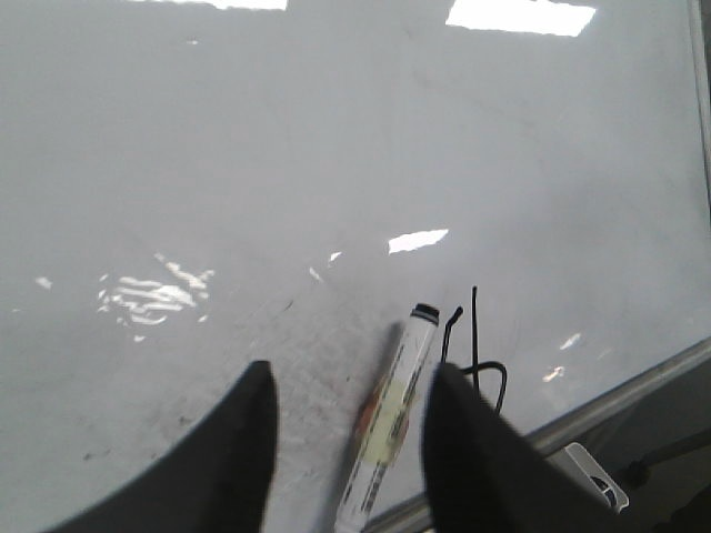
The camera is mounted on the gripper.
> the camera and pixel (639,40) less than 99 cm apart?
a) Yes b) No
a
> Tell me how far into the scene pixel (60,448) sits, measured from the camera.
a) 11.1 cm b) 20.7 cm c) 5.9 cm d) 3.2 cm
b
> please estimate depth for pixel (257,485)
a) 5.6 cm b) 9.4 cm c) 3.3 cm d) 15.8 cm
b
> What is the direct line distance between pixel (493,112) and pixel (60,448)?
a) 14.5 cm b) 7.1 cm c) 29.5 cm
c
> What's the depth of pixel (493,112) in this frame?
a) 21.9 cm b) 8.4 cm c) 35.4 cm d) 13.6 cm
c
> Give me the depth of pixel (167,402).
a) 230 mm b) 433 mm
a
